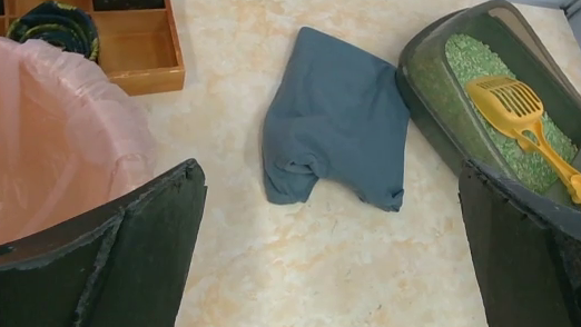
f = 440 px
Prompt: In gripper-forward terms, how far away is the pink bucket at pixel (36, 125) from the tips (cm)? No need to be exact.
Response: 10 cm

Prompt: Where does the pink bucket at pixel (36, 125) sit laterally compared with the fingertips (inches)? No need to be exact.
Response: Left: 8 in

